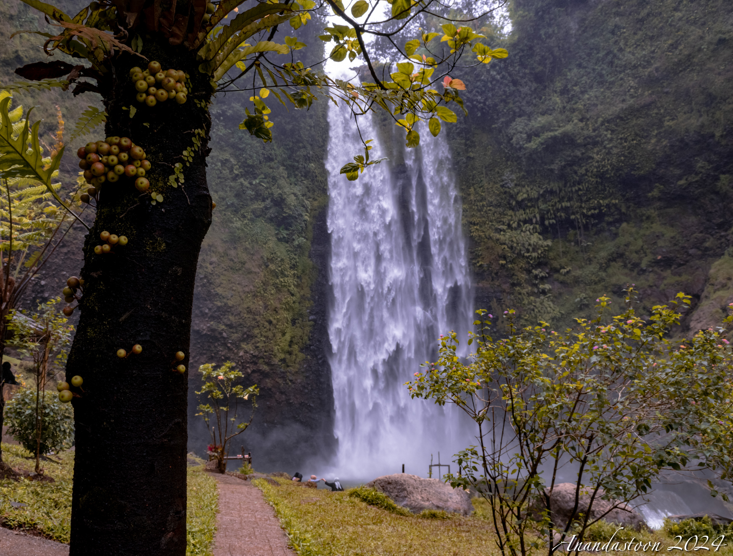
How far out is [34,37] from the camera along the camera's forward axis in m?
15.7

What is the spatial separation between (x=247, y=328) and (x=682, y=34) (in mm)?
23973

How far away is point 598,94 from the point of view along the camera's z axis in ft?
68.4

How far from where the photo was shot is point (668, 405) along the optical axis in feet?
10.0

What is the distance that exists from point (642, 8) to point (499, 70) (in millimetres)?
6883

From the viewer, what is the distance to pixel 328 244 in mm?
21953

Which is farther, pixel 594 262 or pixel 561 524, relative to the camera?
pixel 594 262

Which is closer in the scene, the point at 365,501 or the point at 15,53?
the point at 365,501

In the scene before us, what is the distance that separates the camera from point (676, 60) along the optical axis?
19.0 metres

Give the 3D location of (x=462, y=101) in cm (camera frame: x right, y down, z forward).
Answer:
(39, -73, 172)

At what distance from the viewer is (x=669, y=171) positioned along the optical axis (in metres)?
18.8

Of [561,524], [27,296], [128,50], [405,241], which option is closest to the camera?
[128,50]

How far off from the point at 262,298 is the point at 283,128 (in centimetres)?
1066

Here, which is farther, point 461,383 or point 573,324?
point 573,324

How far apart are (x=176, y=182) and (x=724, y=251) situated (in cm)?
2141

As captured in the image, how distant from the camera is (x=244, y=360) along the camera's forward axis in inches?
733

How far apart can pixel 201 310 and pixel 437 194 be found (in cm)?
1312

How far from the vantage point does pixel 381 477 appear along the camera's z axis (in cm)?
955

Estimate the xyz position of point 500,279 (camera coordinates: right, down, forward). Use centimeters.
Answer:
(666, 6, 2075)

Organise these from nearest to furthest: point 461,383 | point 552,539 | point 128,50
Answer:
1. point 128,50
2. point 552,539
3. point 461,383

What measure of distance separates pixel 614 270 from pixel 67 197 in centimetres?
2100

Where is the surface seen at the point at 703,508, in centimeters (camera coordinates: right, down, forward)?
(1058, 725, 1311)

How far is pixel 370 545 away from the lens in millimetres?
4781
